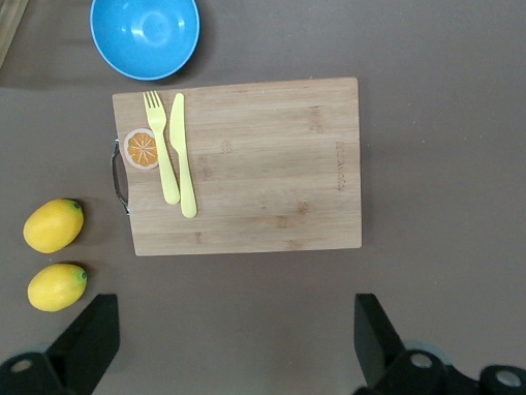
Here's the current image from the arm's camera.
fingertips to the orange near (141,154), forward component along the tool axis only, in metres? 0.395 m.
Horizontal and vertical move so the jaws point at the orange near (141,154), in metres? 0.159 m to the left, 0.023 m up.
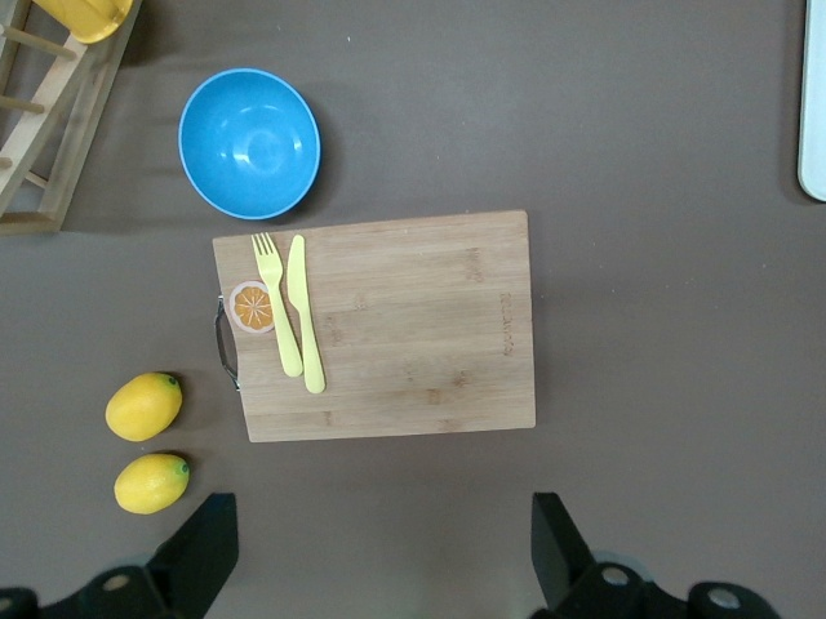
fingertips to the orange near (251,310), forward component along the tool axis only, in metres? 0.381 m.
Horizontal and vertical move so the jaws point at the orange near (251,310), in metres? 0.171 m to the left, 0.034 m up.
